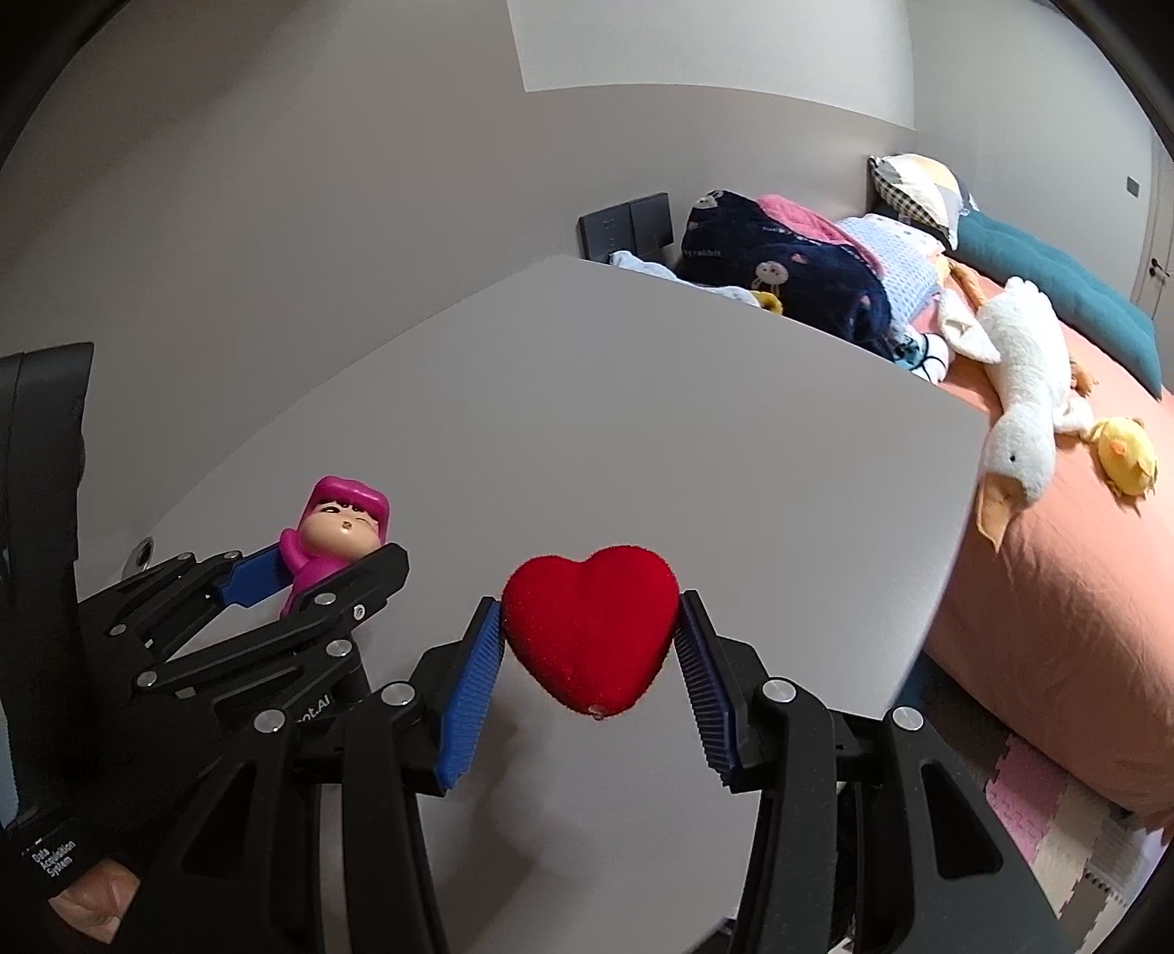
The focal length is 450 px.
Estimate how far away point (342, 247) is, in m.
0.329
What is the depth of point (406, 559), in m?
0.159
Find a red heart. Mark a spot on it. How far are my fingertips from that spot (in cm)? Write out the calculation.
Where the fingertips would meet: pixel (594, 619), depth ≈ 12.9 cm
Red heart: pixel (588, 627), depth ≈ 10.5 cm
Forward = object depth − fingertip depth = 10.5 − 12.9 = -2.4 cm
Right of the fingertips ≈ -0.1 cm
Down from the fingertips ≈ -0.5 cm
Straight-line distance = √(forward² + right² + down²) = √((-2.4)² + (-0.1)² + (-0.5)²) = 2.5 cm
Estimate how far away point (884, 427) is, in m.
0.247
